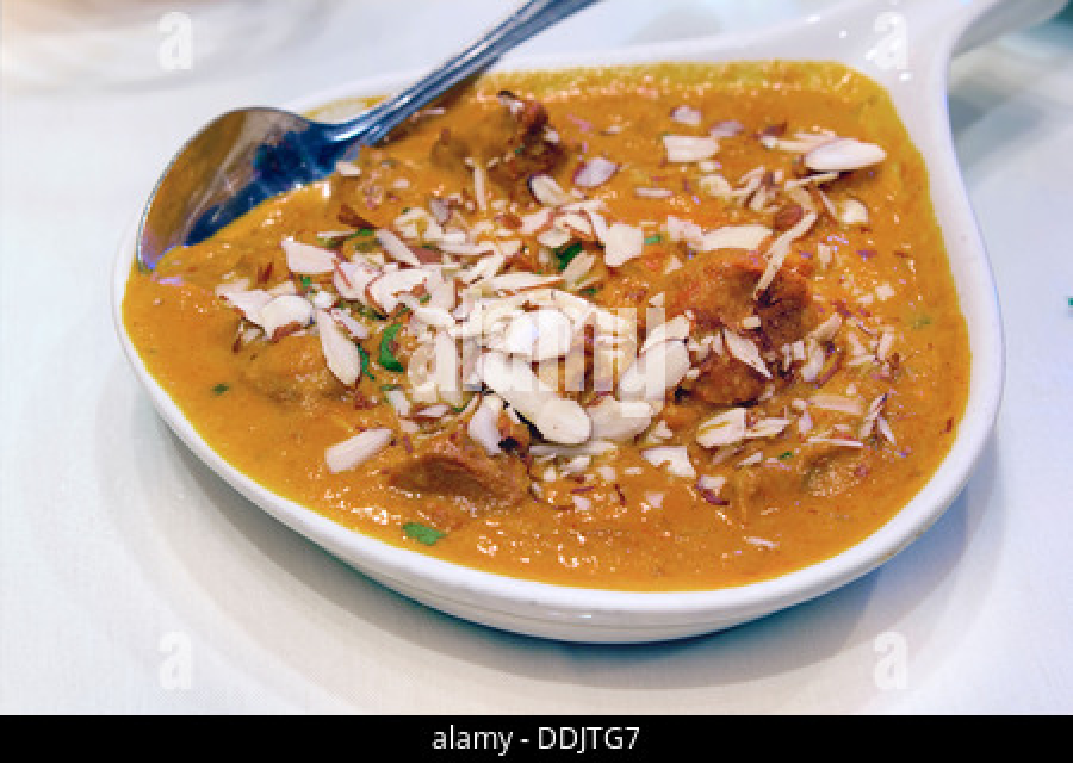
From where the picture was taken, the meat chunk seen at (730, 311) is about 9.9 in away.
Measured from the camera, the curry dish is 9.8 in away.
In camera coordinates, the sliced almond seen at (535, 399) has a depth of 9.4 in.
